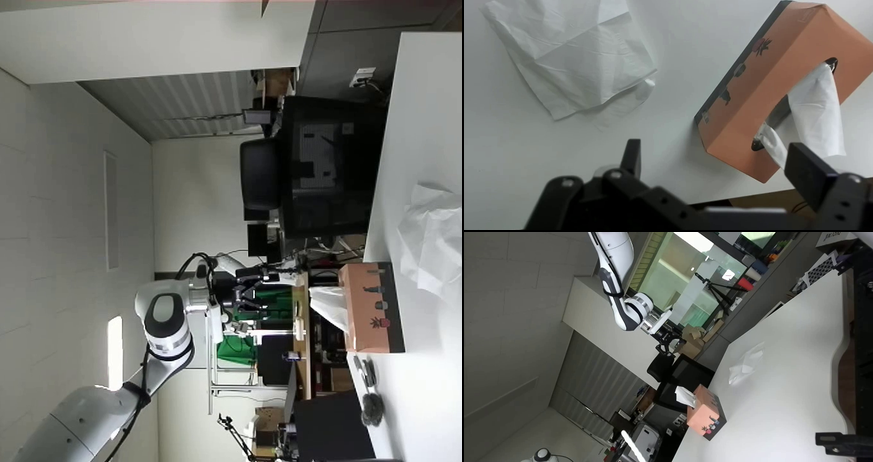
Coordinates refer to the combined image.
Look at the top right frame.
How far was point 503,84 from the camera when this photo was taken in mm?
462

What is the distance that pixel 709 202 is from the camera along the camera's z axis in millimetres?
615

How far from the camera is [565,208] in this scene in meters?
0.092

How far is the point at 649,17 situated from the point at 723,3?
12.0 centimetres

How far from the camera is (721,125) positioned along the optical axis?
1.282 ft

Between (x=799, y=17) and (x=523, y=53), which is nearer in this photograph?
(x=799, y=17)

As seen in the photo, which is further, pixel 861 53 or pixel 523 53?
pixel 523 53

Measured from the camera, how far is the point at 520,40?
422 mm

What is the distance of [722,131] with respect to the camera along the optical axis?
1.251 ft

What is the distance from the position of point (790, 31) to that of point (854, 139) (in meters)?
0.339

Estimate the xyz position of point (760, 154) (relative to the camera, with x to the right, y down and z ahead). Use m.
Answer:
(0.135, 0.058, 0.399)

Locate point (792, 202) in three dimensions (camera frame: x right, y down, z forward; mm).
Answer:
(849, 599, 1862)

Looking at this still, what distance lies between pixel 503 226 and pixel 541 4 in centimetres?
48.9

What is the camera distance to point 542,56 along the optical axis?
1.399ft

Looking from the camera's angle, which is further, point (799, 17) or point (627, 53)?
point (627, 53)

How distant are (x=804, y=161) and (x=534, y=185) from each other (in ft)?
1.817

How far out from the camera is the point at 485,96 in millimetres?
469

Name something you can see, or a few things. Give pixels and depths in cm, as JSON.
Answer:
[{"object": "matte white table", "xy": [518, 170], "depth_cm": 53.6}]
